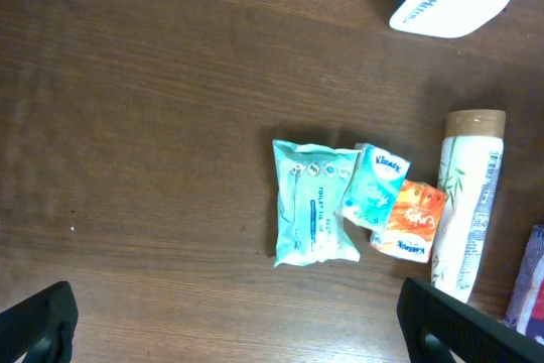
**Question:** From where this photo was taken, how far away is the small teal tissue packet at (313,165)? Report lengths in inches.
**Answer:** 12.0 inches

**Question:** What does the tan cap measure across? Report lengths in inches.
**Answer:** 1.0 inches

